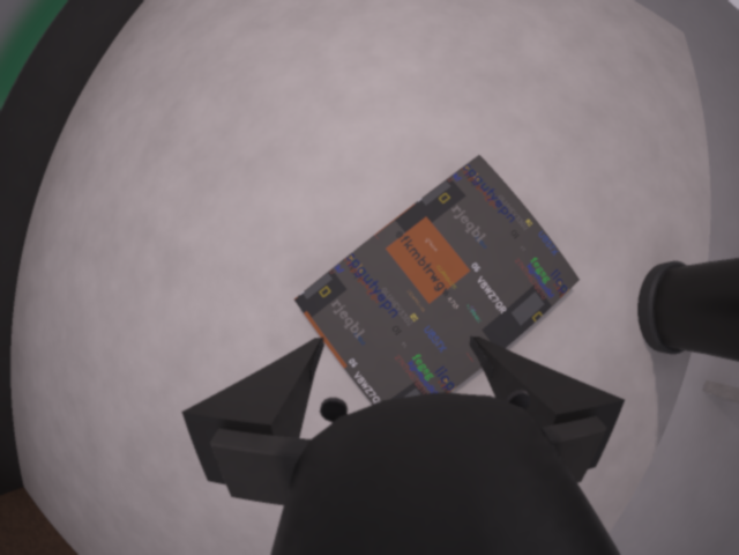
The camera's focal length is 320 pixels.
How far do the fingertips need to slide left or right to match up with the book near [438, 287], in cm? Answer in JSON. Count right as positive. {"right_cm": 3.9}
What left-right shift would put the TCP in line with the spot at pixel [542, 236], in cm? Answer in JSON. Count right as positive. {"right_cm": 12.5}
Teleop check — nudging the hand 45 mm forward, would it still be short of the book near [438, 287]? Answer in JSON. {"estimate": true}
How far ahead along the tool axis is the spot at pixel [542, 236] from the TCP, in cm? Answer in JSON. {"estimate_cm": 11.4}
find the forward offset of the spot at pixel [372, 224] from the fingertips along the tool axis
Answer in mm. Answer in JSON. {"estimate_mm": 150}
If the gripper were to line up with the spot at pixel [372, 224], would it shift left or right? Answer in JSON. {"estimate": "left"}
